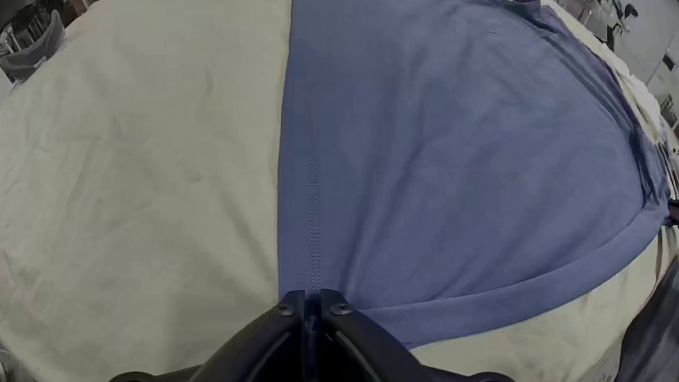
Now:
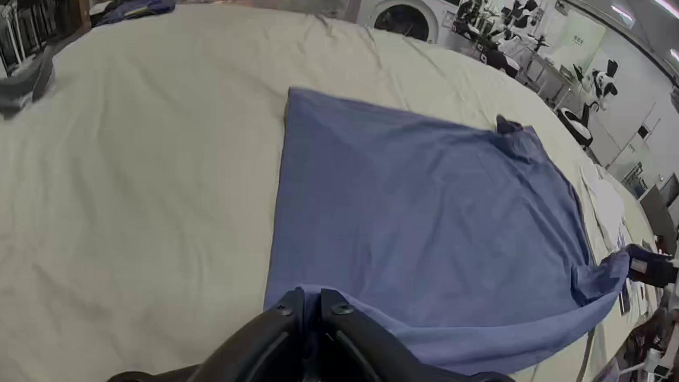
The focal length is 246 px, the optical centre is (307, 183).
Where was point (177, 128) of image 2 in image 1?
[185, 12]
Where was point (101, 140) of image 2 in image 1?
[111, 44]
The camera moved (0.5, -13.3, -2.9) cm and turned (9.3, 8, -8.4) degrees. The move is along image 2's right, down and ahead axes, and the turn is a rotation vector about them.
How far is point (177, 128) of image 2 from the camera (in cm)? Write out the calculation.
Match in image 1: (185, 12)
Lens distortion: too large to triangulate
Estimated depth ≈ 28.5 cm
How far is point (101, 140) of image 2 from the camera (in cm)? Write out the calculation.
Match in image 1: (111, 44)
Lens distortion: too large to triangulate
Estimated depth ≈ 25.0 cm
